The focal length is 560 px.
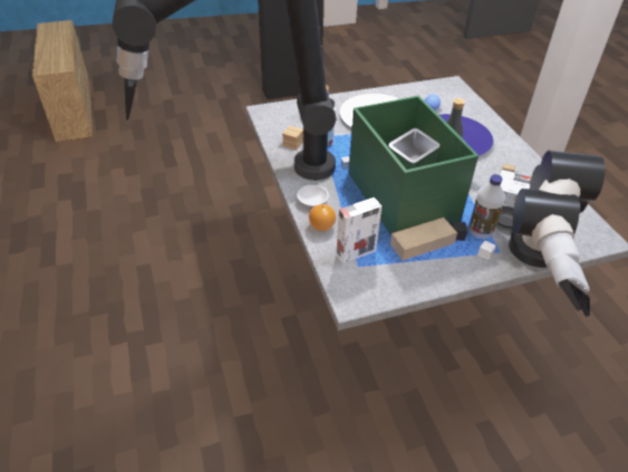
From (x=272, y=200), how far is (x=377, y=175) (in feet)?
3.673

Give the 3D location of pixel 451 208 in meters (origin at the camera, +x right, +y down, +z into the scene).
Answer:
(0.353, -0.072, 1.443)

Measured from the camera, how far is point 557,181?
118.5 centimetres

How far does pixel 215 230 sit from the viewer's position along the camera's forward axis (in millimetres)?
2367

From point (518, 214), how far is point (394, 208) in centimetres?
31.0

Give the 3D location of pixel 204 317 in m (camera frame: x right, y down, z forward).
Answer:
(-0.393, 0.292, 2.041)

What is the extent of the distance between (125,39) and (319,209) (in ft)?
1.965

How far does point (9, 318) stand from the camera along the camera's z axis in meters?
2.024

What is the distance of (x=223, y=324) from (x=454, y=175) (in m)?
1.042

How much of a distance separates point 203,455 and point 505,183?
1.176 meters

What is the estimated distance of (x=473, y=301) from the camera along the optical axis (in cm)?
211.3

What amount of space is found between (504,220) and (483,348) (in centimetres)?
63.6

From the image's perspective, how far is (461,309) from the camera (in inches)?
82.10

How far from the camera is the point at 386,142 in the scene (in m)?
1.611

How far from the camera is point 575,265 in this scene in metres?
1.099

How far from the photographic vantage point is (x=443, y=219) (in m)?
1.450

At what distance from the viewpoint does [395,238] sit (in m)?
1.398

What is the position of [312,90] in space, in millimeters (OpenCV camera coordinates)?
(-3, -372, 1439)
